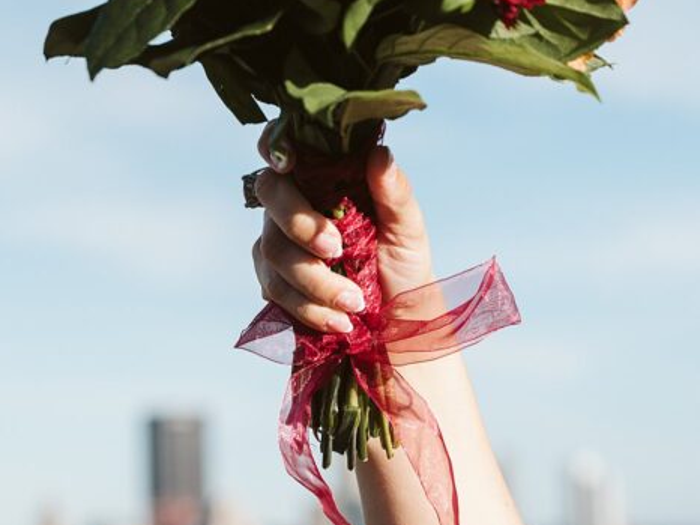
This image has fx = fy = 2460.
Query: longest dimension the green leaf at (478, 53)
Result: 94 mm.
